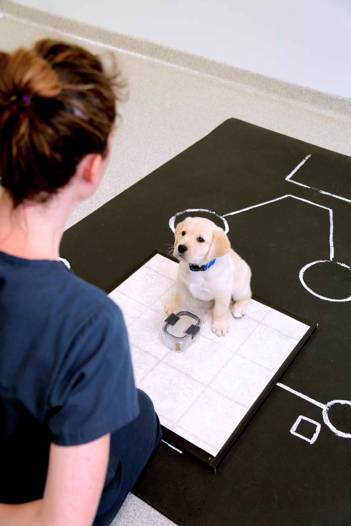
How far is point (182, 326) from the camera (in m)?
1.530
